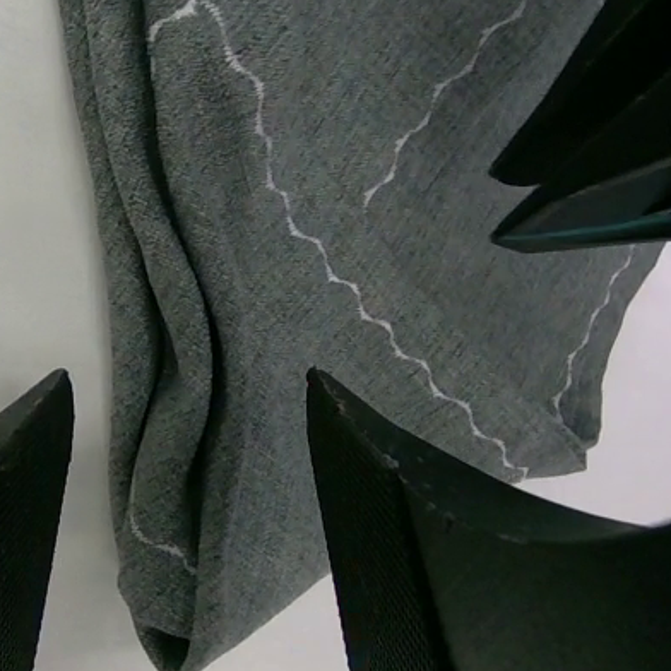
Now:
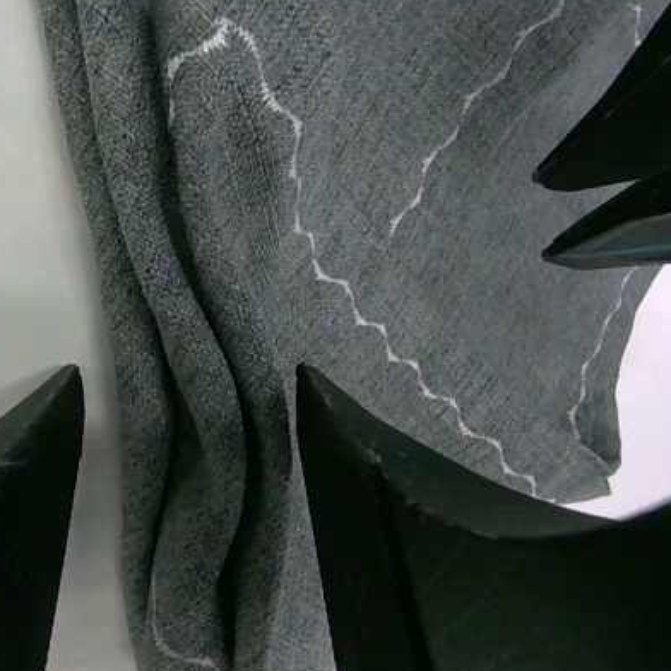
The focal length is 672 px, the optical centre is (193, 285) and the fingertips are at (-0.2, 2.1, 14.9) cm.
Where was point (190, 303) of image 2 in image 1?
[166, 227]
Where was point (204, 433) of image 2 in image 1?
[176, 341]
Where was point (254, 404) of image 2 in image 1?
[217, 316]
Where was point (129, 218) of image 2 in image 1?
[117, 153]
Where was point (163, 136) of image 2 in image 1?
[149, 91]
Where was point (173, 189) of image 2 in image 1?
[154, 132]
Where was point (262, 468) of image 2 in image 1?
[225, 375]
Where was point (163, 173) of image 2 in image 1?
[149, 122]
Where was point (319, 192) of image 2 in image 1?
[292, 156]
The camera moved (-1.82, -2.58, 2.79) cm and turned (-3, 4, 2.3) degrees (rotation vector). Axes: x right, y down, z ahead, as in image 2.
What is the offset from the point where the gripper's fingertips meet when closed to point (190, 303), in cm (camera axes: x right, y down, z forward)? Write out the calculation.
Same point in image 1: (166, 227)
Lens distortion: small
Without the rotation = (166, 227) rotated by (3, -4, -2.3) degrees = (115, 193)
Parallax in y = 193 - 303 = -110 px
Pixels from centre = 193 - 285 = -92 px
Depth = (focal length * move down - pixels from centre * move ahead) / parallax = (672 * (-2.58) - (-92) * 2.79) / (-110) = (-1733.76 - (-256.68)) / (-110) = -1477.08 / (-110) = 13.4 cm
Right of the camera = (x - centre x) * depth / focal length = (190 - 193) * 13.4 / 672 = -0.1 cm
Down from the camera = (y - centre y) * depth / focal length = (303 - 285) * 13.4 / 672 = 0.4 cm
From the fingertips = (right, down, depth) - fingertips = (-0.1, 0.4, 13.4) - (-0.2, 2.1, 14.9) = (0.1, -1.7, -1.5) cm
If I closed now, would that point be between the fingertips? no
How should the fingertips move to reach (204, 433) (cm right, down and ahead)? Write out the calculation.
Same point in image 1: (176, 341)
Lens distortion: small
Without the rotation = (176, 341) rotated by (3, -4, -2.3) degrees = (131, 307)
Parallax in y = 307 - 433 = -126 px
Pixels from centre = 307 - 285 = 22 px
Depth = (focal length * move down - pixels from centre * move ahead) / parallax = (672 * (-2.58) - 22 * 2.79) / (-126) = (-1733.76 - 61.38) / (-126) = -1795.14 / (-126) = 14.2 cm
Right of the camera = (x - centre x) * depth / focal length = (204 - 193) * 14.2 / 672 = 0.2 cm
Down from the camera = (y - centre y) * depth / focal length = (433 - 285) * 14.2 / 672 = 3.1 cm
From the fingertips = (right, down, depth) - fingertips = (0.2, 3.1, 14.2) - (-0.2, 2.1, 14.9) = (0.4, 1.0, -0.7) cm
If I closed now, would that point be between the fingertips? yes
